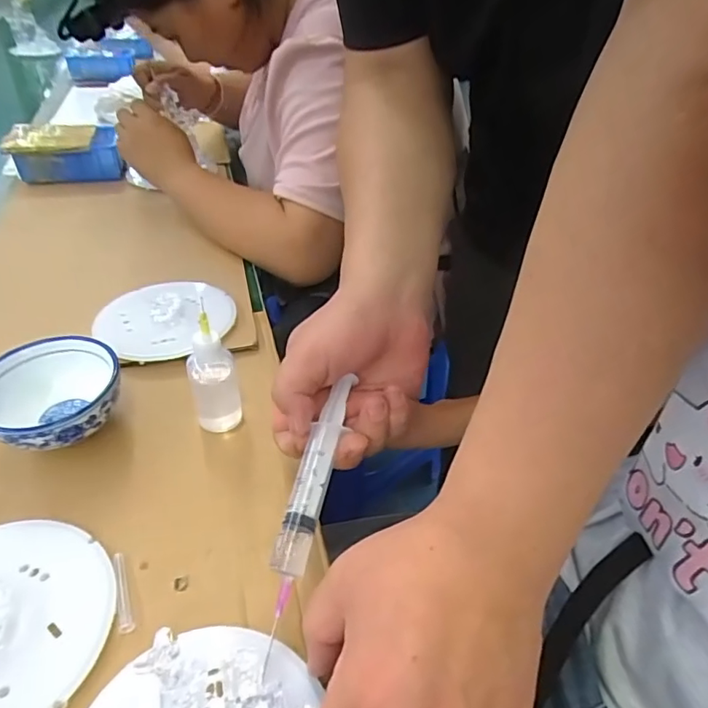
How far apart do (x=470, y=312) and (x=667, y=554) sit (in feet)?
1.363

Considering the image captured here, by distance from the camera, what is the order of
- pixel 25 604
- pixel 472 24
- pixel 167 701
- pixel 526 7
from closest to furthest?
pixel 167 701 < pixel 25 604 < pixel 526 7 < pixel 472 24

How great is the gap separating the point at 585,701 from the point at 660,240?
1.156 feet

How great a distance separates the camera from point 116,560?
335mm

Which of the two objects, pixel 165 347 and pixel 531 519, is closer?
pixel 531 519

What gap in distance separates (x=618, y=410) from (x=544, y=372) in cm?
3.3

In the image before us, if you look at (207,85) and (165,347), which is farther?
(207,85)

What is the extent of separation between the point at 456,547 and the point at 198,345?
22.9 cm

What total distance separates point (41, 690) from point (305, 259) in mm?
445

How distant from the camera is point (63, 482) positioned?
38.2 cm

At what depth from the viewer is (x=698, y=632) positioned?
34.1 cm

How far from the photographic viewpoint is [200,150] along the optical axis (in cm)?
90.4

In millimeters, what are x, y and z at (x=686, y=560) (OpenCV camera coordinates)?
(189, 117, 301)

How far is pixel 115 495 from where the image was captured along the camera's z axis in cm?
37.8

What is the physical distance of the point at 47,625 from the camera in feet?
0.987

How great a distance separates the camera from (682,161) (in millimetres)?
187

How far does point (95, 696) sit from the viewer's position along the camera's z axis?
277mm

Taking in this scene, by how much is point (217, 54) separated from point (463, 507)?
853mm

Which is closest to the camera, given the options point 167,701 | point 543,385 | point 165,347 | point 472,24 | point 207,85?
point 543,385

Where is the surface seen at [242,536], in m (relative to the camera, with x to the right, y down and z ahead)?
(-0.076, 0.125, 0.363)

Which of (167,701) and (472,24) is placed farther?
(472,24)

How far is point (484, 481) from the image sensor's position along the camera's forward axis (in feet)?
0.770

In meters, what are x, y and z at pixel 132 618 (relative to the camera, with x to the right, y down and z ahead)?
(-0.129, 0.154, 0.310)
